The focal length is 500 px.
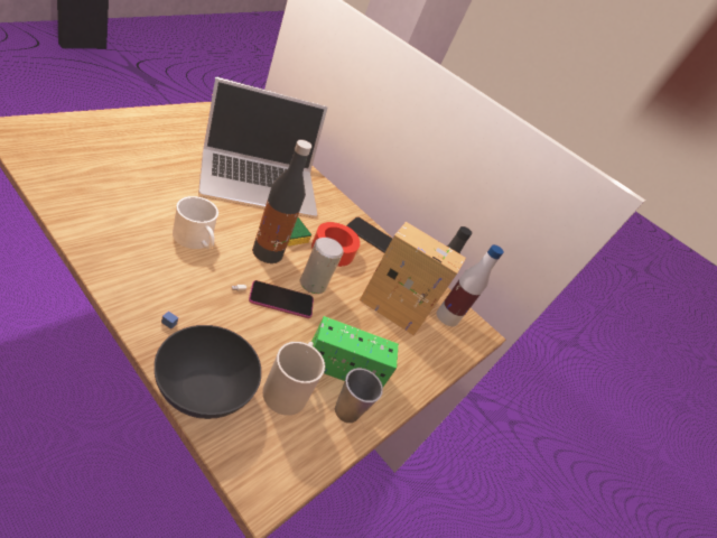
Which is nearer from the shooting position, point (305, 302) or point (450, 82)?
point (305, 302)

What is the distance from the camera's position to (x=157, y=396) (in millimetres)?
830

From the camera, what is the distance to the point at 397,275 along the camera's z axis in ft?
3.620

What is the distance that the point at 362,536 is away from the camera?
167.7cm

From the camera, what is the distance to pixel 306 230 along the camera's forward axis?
1256 millimetres

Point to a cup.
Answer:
(363, 389)

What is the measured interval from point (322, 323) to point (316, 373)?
0.108m

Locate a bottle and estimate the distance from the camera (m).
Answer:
(468,288), 1.161 m

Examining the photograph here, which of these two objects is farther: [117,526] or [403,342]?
[117,526]

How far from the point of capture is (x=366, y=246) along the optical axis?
53.28 inches

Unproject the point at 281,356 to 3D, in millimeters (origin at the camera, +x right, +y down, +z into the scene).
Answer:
(-138, 158, 892)

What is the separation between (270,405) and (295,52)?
3.967 ft

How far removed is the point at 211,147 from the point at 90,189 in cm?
37.7

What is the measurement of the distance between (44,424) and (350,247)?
45.95 inches

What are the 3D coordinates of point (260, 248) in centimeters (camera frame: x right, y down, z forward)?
(-22.6, -4.8, 113.7)

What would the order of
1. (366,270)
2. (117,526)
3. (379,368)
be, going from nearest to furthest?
(379,368)
(366,270)
(117,526)

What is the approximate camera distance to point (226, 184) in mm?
1302

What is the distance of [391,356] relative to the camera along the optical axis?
3.171ft

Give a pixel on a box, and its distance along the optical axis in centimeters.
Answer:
(411,278), 109.2 centimeters

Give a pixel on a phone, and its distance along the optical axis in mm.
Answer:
(281, 299), 1079 mm

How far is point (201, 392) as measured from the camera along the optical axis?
0.852m
